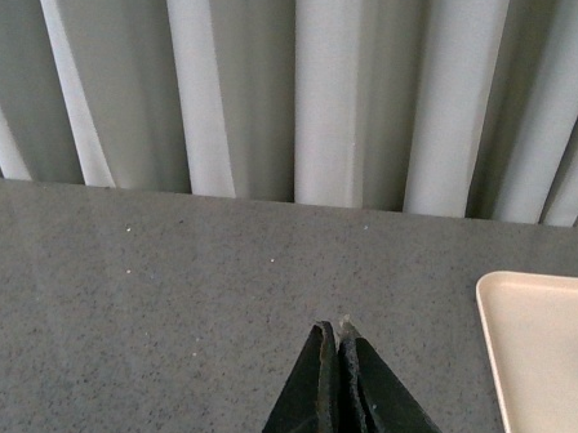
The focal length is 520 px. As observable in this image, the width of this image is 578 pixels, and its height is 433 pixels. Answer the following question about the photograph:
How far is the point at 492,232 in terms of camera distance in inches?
22.36

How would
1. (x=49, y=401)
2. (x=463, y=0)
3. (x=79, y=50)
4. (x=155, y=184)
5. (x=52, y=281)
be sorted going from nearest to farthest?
(x=49, y=401) → (x=463, y=0) → (x=52, y=281) → (x=79, y=50) → (x=155, y=184)

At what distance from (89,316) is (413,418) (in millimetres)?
424

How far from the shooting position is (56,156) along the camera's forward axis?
659mm

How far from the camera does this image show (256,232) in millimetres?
563

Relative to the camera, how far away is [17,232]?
55.9 centimetres

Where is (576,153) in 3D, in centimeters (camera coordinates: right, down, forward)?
(29.3, -6.4, 52.6)

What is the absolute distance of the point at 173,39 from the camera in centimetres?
51.9

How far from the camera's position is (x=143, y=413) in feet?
1.177

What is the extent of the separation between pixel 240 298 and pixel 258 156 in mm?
206

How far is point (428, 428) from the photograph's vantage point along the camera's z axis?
0.231ft

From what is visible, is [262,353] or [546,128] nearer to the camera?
[262,353]

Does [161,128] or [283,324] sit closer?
[283,324]

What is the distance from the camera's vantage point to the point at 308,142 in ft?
1.862

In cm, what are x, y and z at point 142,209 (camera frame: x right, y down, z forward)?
(-17.2, -0.8, 60.4)

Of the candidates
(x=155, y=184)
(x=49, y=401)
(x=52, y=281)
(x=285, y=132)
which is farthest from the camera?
(x=155, y=184)

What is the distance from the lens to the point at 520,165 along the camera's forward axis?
0.550 meters

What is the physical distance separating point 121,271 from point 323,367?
45.2 cm

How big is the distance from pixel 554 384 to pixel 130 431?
1.027 feet

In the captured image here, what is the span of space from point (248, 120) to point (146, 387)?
314 mm

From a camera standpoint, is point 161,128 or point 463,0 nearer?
point 463,0

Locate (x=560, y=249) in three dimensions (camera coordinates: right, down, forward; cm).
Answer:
(28.7, 3.5, 54.2)

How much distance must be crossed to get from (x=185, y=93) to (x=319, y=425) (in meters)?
0.519
